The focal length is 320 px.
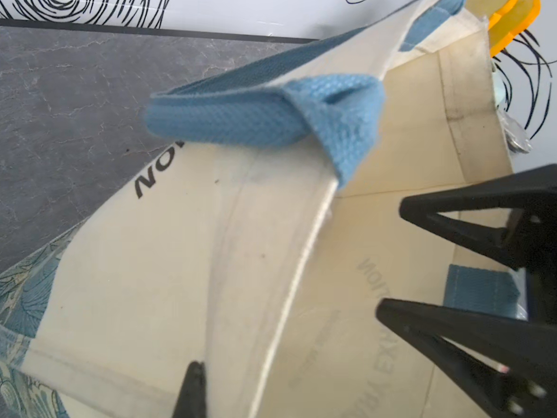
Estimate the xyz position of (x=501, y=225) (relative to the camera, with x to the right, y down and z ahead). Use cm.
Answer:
(15.0, 0.9, 26.1)

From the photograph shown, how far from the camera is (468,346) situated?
16.9 centimetres

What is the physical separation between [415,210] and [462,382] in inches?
3.77

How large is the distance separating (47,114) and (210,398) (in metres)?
0.337

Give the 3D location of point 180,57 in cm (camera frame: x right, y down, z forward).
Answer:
(-14.1, -20.3, 42.8)

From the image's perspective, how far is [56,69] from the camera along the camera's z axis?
0.310 m

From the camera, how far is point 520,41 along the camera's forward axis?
72.8 centimetres

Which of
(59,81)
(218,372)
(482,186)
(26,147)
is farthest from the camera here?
(59,81)

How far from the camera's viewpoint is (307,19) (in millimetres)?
638

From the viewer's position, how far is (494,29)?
52.8cm

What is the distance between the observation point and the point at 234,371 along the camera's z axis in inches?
2.75

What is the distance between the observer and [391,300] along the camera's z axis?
192mm

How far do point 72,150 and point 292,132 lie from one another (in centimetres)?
30.6

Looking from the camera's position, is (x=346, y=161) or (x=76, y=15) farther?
(x=76, y=15)

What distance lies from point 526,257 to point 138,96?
0.379 metres

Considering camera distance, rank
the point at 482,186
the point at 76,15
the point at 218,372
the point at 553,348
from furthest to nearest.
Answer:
the point at 76,15
the point at 482,186
the point at 553,348
the point at 218,372

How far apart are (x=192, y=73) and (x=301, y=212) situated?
0.419m

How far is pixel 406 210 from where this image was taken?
24.0 centimetres

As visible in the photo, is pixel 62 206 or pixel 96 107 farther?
pixel 96 107

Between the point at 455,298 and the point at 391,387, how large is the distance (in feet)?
0.248

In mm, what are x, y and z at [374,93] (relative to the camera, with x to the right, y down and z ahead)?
(22, -26, 82)

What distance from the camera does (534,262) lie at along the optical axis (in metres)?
0.230

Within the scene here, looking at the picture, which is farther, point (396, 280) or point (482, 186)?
point (396, 280)
